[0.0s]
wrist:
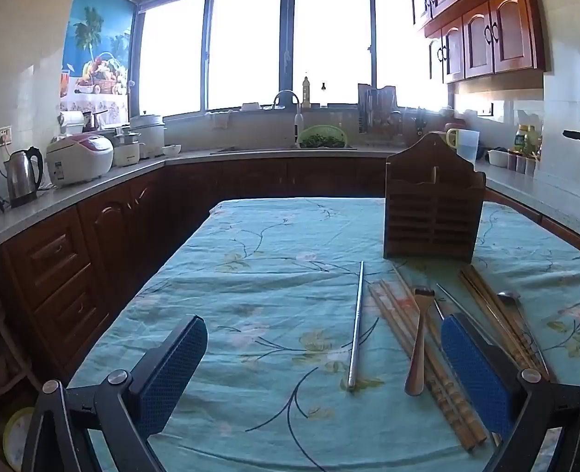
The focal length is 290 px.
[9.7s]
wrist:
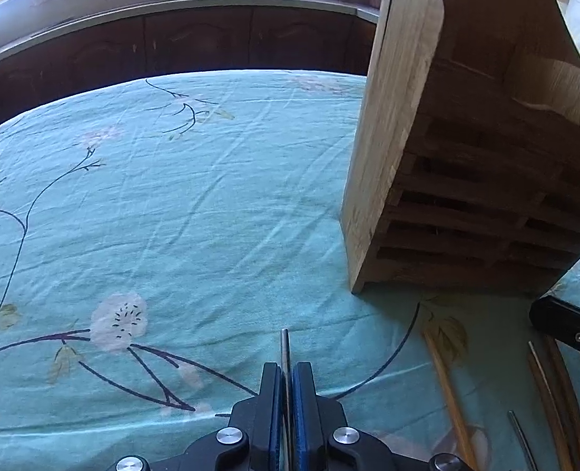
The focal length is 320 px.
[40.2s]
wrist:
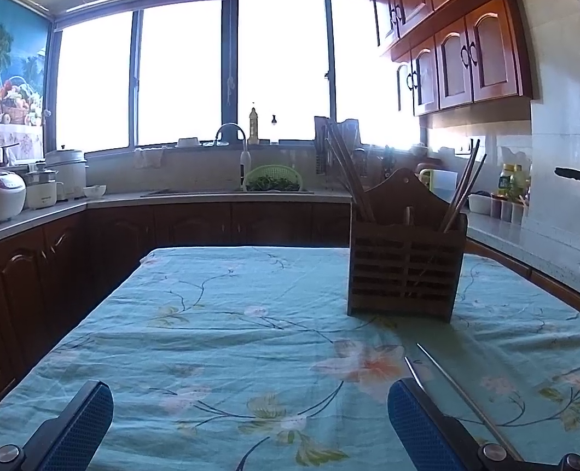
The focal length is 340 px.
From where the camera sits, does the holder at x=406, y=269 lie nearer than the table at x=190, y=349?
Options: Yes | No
No
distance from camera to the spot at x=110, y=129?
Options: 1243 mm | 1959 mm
1959 mm
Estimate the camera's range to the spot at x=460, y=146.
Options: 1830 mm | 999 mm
1830 mm
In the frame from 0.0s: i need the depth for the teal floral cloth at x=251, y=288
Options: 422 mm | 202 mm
422 mm
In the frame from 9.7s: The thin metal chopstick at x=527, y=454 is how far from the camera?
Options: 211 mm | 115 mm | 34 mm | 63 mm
115 mm
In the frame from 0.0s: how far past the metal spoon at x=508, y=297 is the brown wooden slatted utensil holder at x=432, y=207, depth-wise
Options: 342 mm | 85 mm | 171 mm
85 mm
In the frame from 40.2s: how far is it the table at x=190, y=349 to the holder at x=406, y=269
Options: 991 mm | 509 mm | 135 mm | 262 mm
262 mm
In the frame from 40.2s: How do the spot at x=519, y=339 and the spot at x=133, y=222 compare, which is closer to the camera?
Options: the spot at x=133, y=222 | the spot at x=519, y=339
the spot at x=519, y=339
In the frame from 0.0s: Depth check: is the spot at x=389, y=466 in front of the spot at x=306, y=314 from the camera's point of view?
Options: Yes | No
Yes
